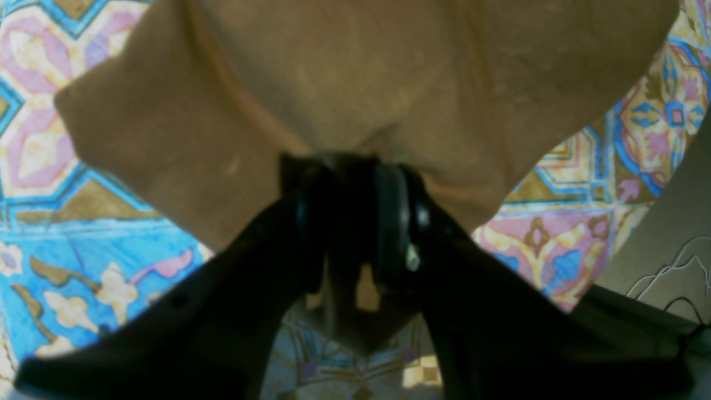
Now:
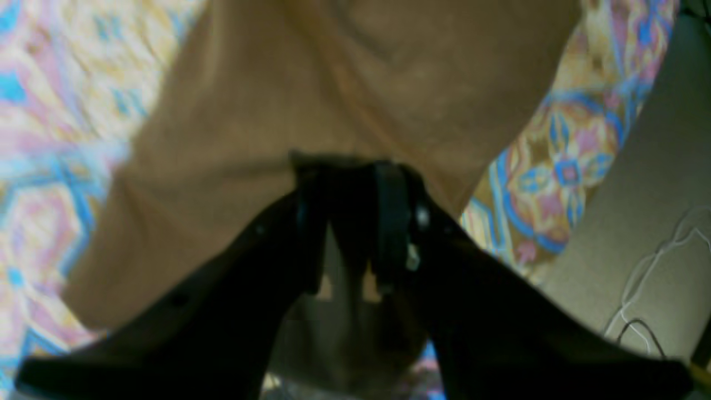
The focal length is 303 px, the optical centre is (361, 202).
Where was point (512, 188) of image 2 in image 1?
[625, 119]
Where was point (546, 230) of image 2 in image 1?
[651, 170]
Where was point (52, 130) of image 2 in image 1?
out of view
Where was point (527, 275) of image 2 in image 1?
[626, 214]
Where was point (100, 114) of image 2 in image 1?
out of view
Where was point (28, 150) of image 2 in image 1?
out of view
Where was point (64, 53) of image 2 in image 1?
out of view
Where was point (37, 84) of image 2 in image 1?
out of view
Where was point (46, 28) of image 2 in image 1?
out of view
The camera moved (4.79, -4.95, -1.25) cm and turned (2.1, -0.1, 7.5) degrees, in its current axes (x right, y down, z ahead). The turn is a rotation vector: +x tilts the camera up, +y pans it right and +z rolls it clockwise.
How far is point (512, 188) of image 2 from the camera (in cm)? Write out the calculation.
Match in image 1: (625, 119)
Lens distortion: small
Without the rotation = (625, 119) rotated by (-2.1, 0.1, -7.5) degrees = (611, 97)
Disparity in x = 611 - 512 = 99 px
Pixels from centre = 611 - 361 = 250 px
Depth = (focal length · move right - pixels from centre · move ahead) / disparity = (303 · 4.79 - 250 · (-1.25)) / 99 = (1451.37 - (-312.5)) / 99 = 1763.87 / 99 = 17.8 cm
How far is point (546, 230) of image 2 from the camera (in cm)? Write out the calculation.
Match in image 1: (651, 170)
Lens distortion: small
Without the rotation = (651, 170) rotated by (-2.1, 0.1, -7.5) degrees = (645, 144)
Disparity in x = 645 - 546 = 99 px
Pixels from centre = 645 - 361 = 284 px
Depth = (focal length · move right - pixels from centre · move ahead) / disparity = (303 · 4.79 - 284 · (-1.25)) / 99 = (1451.37 - (-355)) / 99 = 1806.37 / 99 = 18.2 cm
